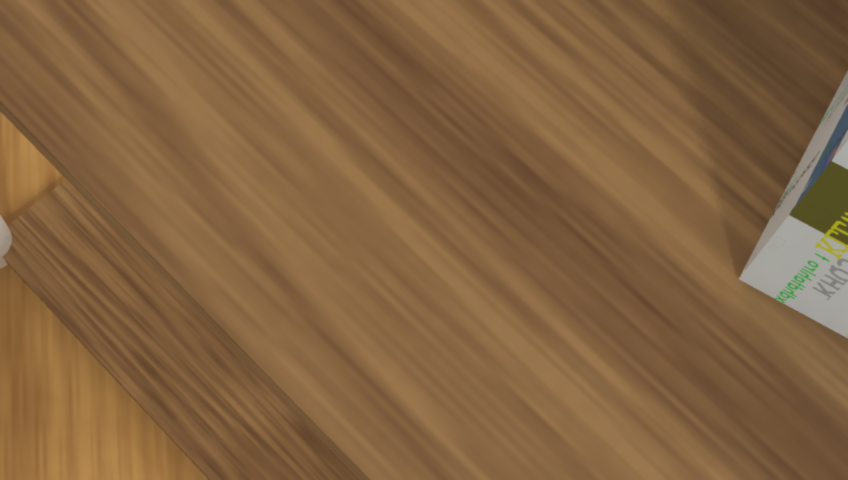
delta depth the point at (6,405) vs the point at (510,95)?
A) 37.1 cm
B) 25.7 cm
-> B
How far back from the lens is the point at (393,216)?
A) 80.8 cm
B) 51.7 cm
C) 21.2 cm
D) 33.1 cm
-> C
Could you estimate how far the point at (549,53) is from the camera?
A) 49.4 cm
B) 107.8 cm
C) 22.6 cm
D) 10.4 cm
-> C
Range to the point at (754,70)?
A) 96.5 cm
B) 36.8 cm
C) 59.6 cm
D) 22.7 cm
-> D
